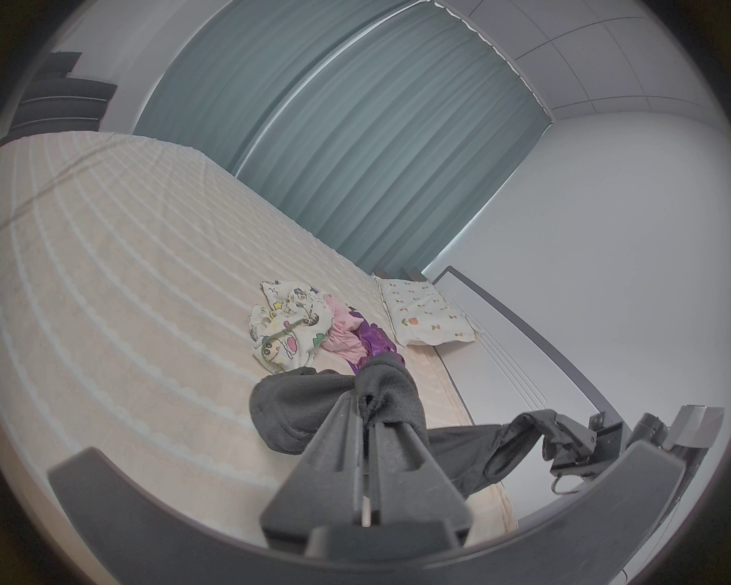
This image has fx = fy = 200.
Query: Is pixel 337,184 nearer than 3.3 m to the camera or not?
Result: Yep.
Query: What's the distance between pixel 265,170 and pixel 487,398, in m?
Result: 2.014 m.
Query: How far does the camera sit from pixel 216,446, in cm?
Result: 17.4 cm.
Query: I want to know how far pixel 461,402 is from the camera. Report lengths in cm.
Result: 74.4 cm.
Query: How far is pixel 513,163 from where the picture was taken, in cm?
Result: 136.1 cm.
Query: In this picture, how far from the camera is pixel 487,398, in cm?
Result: 66.8 cm.
